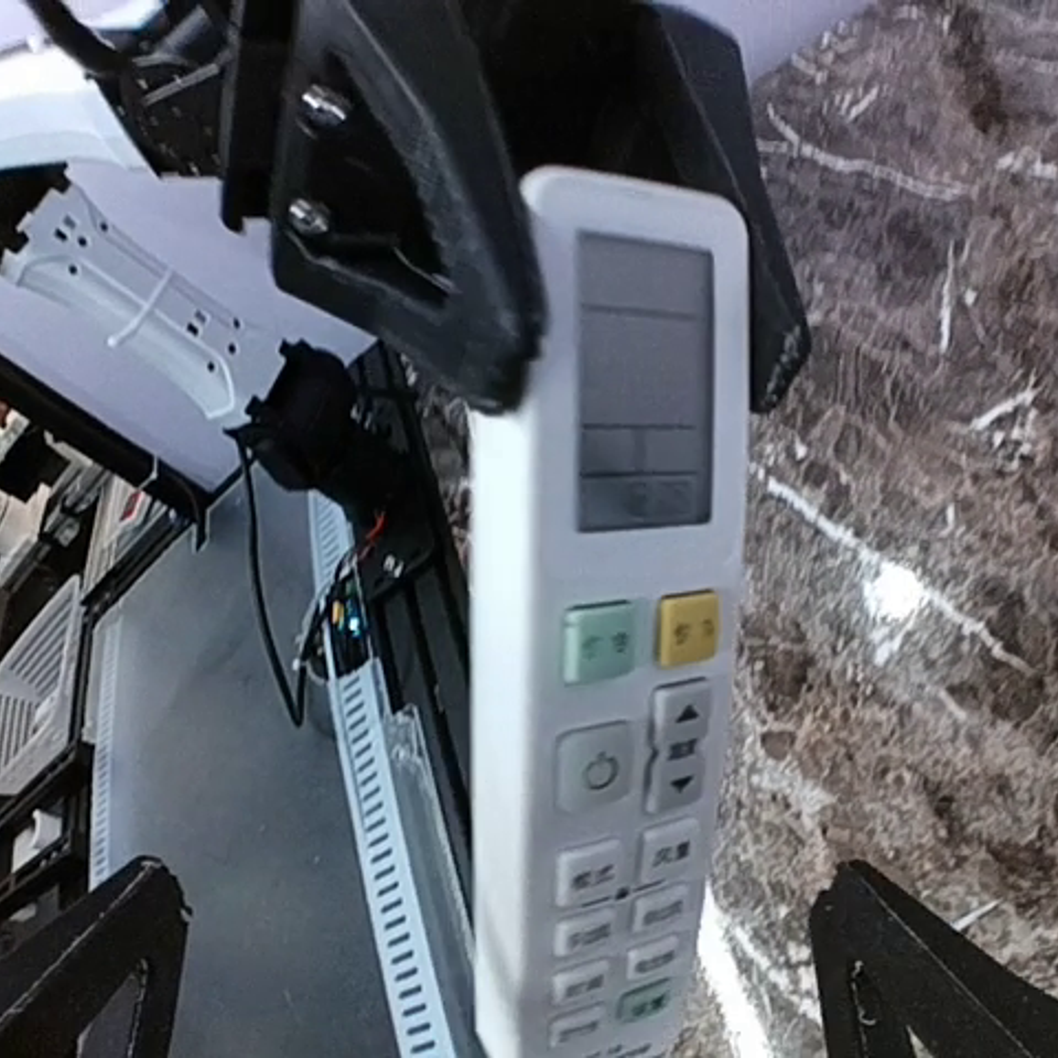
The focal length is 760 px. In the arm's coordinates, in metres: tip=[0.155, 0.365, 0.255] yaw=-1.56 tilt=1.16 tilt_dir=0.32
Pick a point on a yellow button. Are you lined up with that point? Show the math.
Yellow button: pixel (686, 629)
Spot straight below the gripper: (530, 918)
Offset right in the picture ≈ 0.030 m
Offset up in the picture ≈ 0.036 m
Picture right, in the arm's axes = (cos(yaw), sin(yaw)) = (cos(-1.56), sin(-1.56)) = (0.011, -1.000)
Picture up, in the arm's axes = (-sin(yaw), cos(yaw)) = (1.000, 0.011)
Move = offset right × picture right + offset up × picture up = 0.030 × (0.011, -1.000) + 0.036 × (1.000, 0.011) = (0.036, -0.030) m
New position = tip + move = (0.155, 0.365) + (0.036, -0.030) = (0.191, 0.335) m
Distance to move = √(0.036² + (-0.030)²) = 0.047 m
Lined up (within 0.02 m)? 0.047 ≥ 0.02, so no
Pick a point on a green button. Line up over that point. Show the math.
Green button: pixel (602, 642)
Spot straight below the gripper: (530, 918)
Offset right in the picture ≈ 0.022 m
Offset up in the picture ≈ 0.032 m
Picture right, in the arm's axes = (cos(yaw), sin(yaw)) = (cos(-1.56), sin(-1.56)) = (0.011, -1.000)
Picture up, in the arm's axes = (-sin(yaw), cos(yaw)) = (1.000, 0.011)
Move = offset right × picture right + offset up × picture up = 0.022 × (0.011, -1.000) + 0.032 × (1.000, 0.011) = (0.032, -0.022) m
New position = tip + move = (0.155, 0.365) + (0.032, -0.022) = (0.187, 0.343) m
Distance to move = √(0.032² + (-0.022)²) = 0.039 m
Already lined up (within 0.02 m)? 0.039 ≥ 0.02, so no
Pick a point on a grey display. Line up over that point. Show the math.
Grey display: pixel (640, 373)
Spot straight below the gripper: (530, 918)
Offset right in the picture ≈ 0.039 m
Offset up in the picture ≈ 0.057 m
Picture right, in the arm's axes = (cos(yaw), sin(yaw)) = (cos(-1.56), sin(-1.56)) = (0.011, -1.000)
Picture up, in the arm's axes = (-sin(yaw), cos(yaw)) = (1.000, 0.011)
Move = offset right × picture right + offset up × picture up = 0.039 × (0.011, -1.000) + 0.057 × (1.000, 0.011) = (0.057, -0.038) m
New position = tip + move = (0.155, 0.365) + (0.057, -0.038) = (0.212, 0.327) m
Distance to move = √(0.057² + (-0.038)²) = 0.069 m
Already lined up (within 0.02 m)? 0.069 ≥ 0.02, so no
